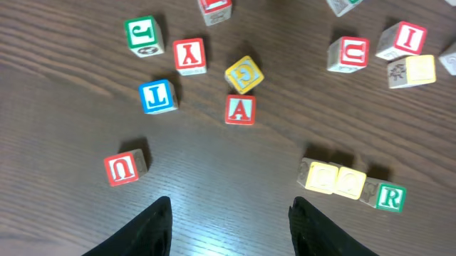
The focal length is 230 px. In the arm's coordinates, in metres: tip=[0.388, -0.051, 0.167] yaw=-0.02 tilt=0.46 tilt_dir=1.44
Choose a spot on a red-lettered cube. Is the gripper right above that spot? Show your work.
Red-lettered cube: at (189, 48)
Spot straight below the gripper: (220, 158)
Gap right in the image: about -0.033 m
Gap up in the image: about 0.115 m
Image right, in the arm's axes = (cos(yaw), sin(yaw)) = (cos(-0.02), sin(-0.02)) = (1.000, -0.020)
Image up, in the arm's axes = (-sin(yaw), cos(yaw)) = (0.020, 1.000)
Move = gap right * image right + gap up * image up = -0.033 * (1.000, -0.020) + 0.115 * (0.020, 1.000) = (-0.031, 0.116) m
Target = tip + move = (0.388, -0.051) + (-0.031, 0.116) = (0.357, 0.065) m
Length of the move = sqrt((-0.031)^2 + 0.116^2) = 0.120 m
Lined up (within 0.02 m)? 0.120 >= 0.02, so no
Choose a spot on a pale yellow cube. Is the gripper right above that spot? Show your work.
Pale yellow cube: at (350, 180)
Spot straight below the gripper: (220, 158)
Gap right in the image: about 0.137 m
Gap up in the image: about -0.020 m
Image right, in the arm's axes = (cos(yaw), sin(yaw)) = (cos(-0.02), sin(-0.02)) = (1.000, -0.020)
Image up, in the arm's axes = (-sin(yaw), cos(yaw)) = (0.020, 1.000)
Move = gap right * image right + gap up * image up = 0.137 * (1.000, -0.020) + (-0.020) * (0.020, 1.000) = (0.137, -0.023) m
Target = tip + move = (0.388, -0.051) + (0.137, -0.023) = (0.525, -0.074) m
Length of the move = sqrt(0.137^2 + (-0.023)^2) = 0.139 m
Lined up (within 0.02 m)? 0.139 >= 0.02, so no
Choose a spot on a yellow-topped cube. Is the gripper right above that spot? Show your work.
Yellow-topped cube: at (244, 77)
Spot straight below the gripper: (220, 158)
Gap right in the image: about 0.023 m
Gap up in the image: about 0.087 m
Image right, in the arm's axes = (cos(yaw), sin(yaw)) = (cos(-0.02), sin(-0.02)) = (1.000, -0.020)
Image up, in the arm's axes = (-sin(yaw), cos(yaw)) = (0.020, 1.000)
Move = gap right * image right + gap up * image up = 0.023 * (1.000, -0.020) + 0.087 * (0.020, 1.000) = (0.025, 0.087) m
Target = tip + move = (0.388, -0.051) + (0.025, 0.087) = (0.413, 0.036) m
Length of the move = sqrt(0.025^2 + 0.087^2) = 0.091 m
Lined up (within 0.02 m)? 0.091 >= 0.02, so no
